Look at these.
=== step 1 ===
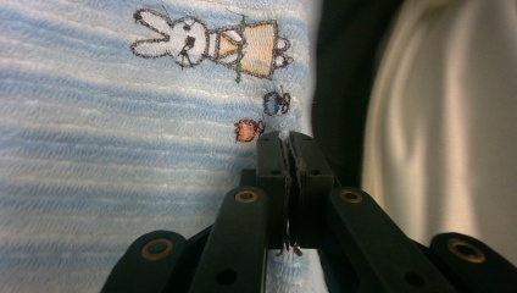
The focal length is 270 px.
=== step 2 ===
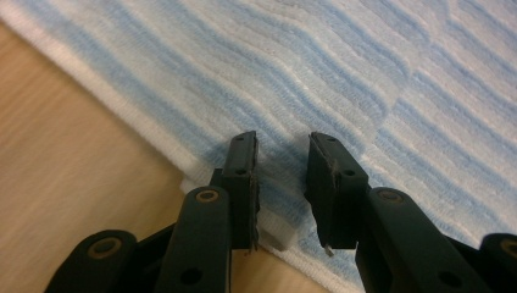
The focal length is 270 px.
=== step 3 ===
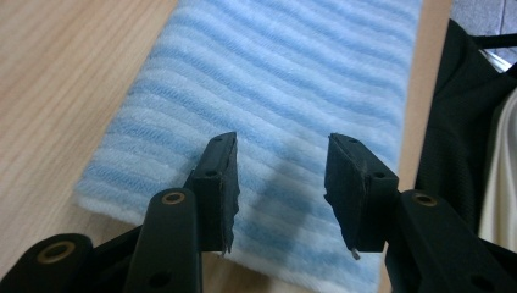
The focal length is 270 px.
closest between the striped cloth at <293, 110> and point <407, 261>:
point <407, 261>
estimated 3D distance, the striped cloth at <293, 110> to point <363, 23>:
87 mm
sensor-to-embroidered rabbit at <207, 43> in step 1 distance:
108 mm
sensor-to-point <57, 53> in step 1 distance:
92 mm
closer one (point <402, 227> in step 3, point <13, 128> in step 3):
point <402, 227> in step 3
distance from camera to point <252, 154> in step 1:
121 mm
